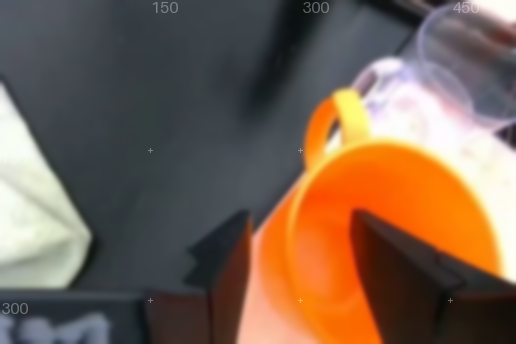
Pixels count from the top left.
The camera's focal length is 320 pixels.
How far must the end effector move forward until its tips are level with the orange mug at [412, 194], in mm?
38 millimetres.
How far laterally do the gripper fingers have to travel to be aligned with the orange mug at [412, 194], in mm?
56 millimetres right.
